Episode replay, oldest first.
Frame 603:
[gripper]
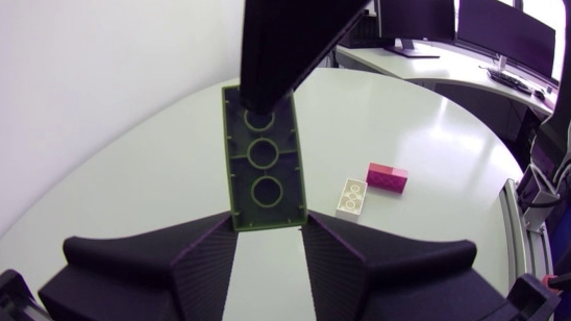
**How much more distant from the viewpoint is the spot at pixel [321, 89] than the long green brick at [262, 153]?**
0.579 m

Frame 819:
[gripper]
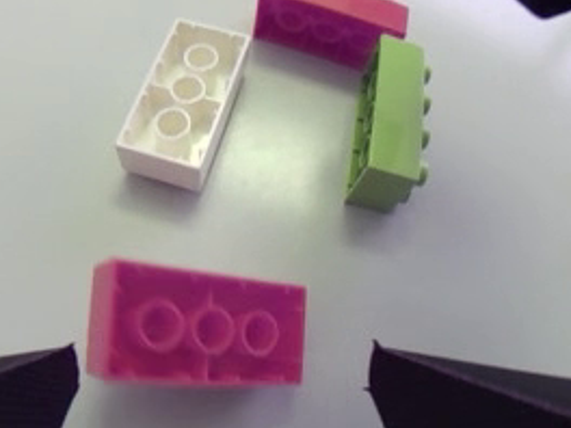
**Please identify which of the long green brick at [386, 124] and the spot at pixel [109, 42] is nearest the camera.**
The long green brick at [386, 124]

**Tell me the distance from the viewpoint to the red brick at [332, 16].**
0.192 m

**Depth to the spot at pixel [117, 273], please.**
0.120 m

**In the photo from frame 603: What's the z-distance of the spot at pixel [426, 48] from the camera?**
1.249 m

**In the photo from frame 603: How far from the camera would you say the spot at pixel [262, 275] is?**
0.250 m

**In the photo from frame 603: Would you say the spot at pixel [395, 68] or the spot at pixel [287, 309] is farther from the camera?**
The spot at pixel [395, 68]

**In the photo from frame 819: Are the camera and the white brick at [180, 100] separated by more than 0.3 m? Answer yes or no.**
No

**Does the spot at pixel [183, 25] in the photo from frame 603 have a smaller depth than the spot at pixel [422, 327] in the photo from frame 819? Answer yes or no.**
No

